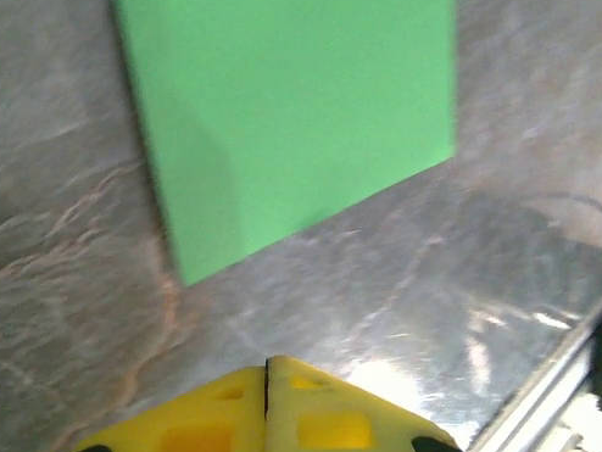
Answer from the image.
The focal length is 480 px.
Input: the surface at <436, 65> or the paper at <285, 72> nearer to camera
Output: paper at <285, 72>
Input: the surface at <527, 219> or the surface at <572, 338> nearer to camera
Output: surface at <527, 219>
Input: the surface at <551, 289> or the surface at <89, 105> nearer to camera
Output: surface at <89, 105>
